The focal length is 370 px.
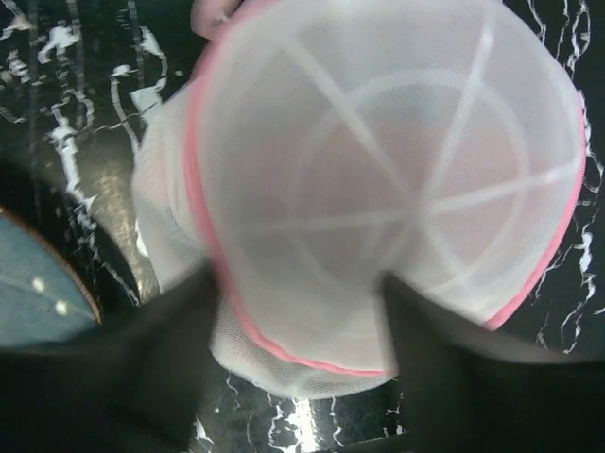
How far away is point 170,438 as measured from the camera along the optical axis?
0.231 feet

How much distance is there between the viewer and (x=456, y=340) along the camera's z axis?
7.8cm

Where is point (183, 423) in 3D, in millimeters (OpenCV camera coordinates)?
(-24, 37, 71)

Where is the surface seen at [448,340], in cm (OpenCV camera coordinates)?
(3.0, 2.3, 7.8)

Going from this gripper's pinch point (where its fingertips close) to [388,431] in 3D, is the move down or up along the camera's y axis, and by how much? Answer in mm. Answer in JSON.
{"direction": "down", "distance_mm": 34}

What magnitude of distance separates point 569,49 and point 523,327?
0.186m

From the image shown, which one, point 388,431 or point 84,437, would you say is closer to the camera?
point 84,437

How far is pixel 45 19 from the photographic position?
17.7cm

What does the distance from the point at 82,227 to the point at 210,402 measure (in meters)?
0.161

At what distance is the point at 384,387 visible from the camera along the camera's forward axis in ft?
0.337

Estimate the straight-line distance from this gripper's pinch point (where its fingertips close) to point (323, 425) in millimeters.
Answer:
171

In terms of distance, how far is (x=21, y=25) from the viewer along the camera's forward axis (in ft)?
0.578

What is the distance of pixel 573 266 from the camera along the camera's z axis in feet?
0.850

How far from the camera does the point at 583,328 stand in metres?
0.276

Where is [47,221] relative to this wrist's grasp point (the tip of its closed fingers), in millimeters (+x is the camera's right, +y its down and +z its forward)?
(-141, -24, 53)

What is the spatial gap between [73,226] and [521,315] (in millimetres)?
298

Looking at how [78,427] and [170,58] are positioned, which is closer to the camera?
[78,427]

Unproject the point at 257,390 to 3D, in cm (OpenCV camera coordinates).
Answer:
(-3.3, 10.9, 25.2)

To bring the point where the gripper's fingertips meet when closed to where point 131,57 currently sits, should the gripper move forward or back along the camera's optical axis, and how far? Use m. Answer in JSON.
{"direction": "forward", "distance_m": 0.037}

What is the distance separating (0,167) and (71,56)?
0.070 m

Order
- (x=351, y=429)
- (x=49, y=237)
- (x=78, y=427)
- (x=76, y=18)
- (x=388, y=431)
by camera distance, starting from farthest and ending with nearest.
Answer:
1. (x=351, y=429)
2. (x=49, y=237)
3. (x=76, y=18)
4. (x=388, y=431)
5. (x=78, y=427)

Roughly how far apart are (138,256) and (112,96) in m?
0.088

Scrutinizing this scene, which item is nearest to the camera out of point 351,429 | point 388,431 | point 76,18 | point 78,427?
point 78,427

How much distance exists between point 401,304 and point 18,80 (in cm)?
21.0

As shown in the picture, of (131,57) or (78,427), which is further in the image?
(131,57)

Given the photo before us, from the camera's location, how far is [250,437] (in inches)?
10.31

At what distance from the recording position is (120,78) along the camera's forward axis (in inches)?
7.41
